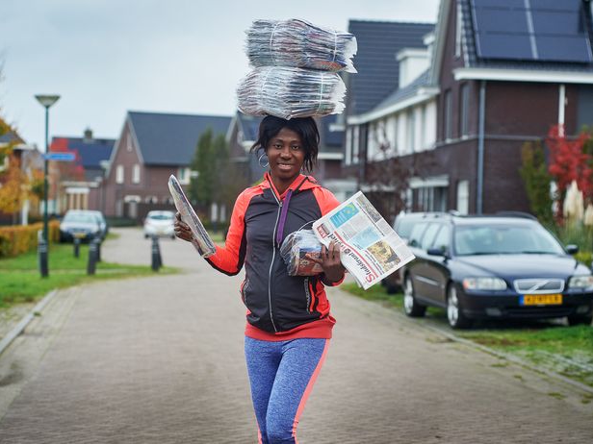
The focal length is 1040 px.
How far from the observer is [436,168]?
33015mm

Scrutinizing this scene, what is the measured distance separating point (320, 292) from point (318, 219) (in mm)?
317

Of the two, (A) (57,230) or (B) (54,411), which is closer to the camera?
(B) (54,411)

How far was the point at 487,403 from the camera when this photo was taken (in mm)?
8227

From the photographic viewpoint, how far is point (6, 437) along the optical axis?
688 cm

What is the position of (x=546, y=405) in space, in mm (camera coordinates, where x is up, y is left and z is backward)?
(-1433, -1952, -8176)

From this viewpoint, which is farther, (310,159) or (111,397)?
(111,397)

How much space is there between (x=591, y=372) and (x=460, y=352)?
1.87m

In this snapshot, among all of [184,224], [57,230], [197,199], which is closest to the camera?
[184,224]

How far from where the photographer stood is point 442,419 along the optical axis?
753 cm

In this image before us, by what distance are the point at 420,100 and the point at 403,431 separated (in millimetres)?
28505

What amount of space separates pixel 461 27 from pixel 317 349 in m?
27.0

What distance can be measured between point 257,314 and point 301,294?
216mm

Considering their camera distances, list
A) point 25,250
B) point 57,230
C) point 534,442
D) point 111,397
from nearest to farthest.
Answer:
point 534,442, point 111,397, point 25,250, point 57,230

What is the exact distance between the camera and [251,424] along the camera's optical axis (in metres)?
7.33

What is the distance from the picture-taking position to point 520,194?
29801mm

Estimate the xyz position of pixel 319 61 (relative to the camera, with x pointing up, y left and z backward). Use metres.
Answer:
(0.72, -0.10, -4.69)

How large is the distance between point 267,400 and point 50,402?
418 centimetres

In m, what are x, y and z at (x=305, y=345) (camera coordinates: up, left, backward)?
(-0.52, -0.04, -4.39)

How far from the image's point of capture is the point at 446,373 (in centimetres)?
986

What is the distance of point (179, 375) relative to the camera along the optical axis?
961 centimetres

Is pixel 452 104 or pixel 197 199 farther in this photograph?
pixel 197 199

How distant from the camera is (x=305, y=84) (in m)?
4.63
